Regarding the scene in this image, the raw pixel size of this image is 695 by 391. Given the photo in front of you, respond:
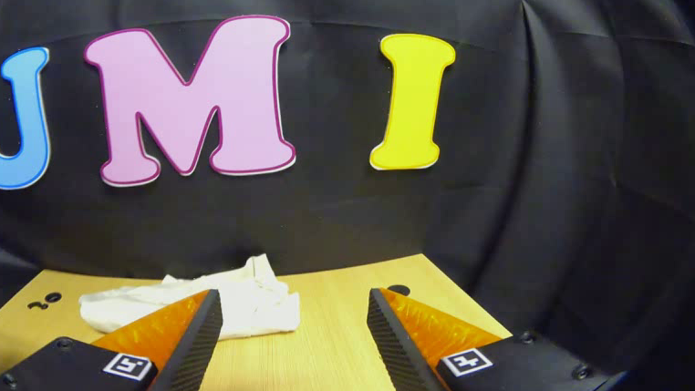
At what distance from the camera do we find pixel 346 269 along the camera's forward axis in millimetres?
651

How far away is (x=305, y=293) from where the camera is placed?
22.15 inches

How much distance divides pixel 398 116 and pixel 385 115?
0.03 meters

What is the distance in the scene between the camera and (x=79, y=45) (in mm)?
269

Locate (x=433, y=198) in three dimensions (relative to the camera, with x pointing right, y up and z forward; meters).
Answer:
(0.194, -0.010, 0.637)

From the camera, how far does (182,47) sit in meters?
0.36

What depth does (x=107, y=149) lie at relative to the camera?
374mm

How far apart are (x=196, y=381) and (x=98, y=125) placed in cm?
50.0

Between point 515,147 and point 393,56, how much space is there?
0.42 m

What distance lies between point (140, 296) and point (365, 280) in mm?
476

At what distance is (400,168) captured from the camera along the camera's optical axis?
573 mm

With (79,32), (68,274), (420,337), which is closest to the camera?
(420,337)

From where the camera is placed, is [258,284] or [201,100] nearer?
[201,100]

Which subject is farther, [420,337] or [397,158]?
[397,158]

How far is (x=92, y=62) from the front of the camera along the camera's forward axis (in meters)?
0.29

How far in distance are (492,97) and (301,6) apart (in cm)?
47.3

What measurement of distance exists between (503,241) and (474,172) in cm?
24.2

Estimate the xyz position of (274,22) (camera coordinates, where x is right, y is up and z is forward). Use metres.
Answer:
(-0.105, 0.319, 0.386)

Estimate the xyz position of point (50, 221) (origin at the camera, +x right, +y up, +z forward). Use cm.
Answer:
(-61.6, -9.0, 37.8)

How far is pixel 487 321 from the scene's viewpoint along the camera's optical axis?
1.463 ft

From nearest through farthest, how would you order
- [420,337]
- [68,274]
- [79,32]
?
1. [420,337]
2. [79,32]
3. [68,274]

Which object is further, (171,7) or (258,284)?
(258,284)

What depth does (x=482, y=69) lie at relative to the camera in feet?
1.83
